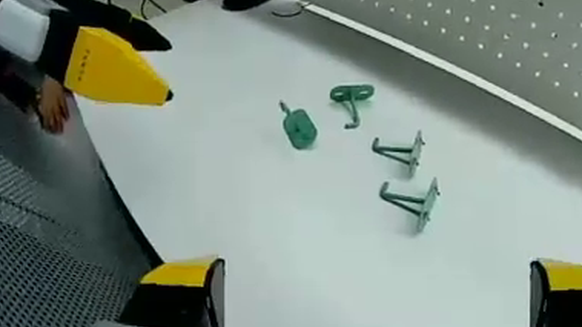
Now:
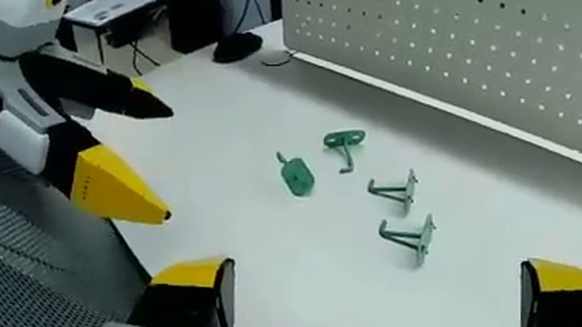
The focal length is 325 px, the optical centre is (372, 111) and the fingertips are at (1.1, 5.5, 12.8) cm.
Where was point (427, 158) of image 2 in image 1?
[436, 121]
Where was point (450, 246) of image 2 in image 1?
[454, 213]
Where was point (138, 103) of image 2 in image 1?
[139, 35]
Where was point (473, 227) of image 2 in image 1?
[478, 198]
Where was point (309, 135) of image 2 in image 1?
[315, 87]
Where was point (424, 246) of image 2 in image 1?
[427, 212]
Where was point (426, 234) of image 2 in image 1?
[429, 200]
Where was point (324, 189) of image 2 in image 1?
[327, 144]
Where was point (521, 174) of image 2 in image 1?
[530, 149]
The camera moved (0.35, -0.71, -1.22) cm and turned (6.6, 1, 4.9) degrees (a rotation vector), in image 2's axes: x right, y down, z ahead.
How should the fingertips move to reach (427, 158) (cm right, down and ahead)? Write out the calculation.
Same point in image 1: (436, 121)
Lens distortion: small
Corrected for the turn = (436, 121) rotated by (-6.6, -1, -4.9) degrees = (433, 153)
Disparity in x = 433 - 427 = 6 px, too small to triangulate
Depth by eye ≈ 33.8 cm
Right of the camera ≈ 5.9 cm
Down from the camera ≈ 5.1 cm
From the fingertips = (right, down, depth) - fingertips = (5.9, 5.1, 33.8) - (1.1, 5.5, 12.8) = (4.8, -0.4, 21.0) cm
Between the fingers? no
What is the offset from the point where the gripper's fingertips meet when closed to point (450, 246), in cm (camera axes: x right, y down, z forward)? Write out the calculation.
Same point in image 1: (454, 213)
Lens distortion: too large to triangulate
Depth by eye ≈ 24.4 cm
Right of the camera ≈ 6.4 cm
Down from the camera ≈ 11.1 cm
From the fingertips = (right, down, depth) - fingertips = (6.4, 11.1, 24.4) - (1.1, 5.5, 12.8) = (5.3, 5.6, 11.6) cm
Between the fingers? no
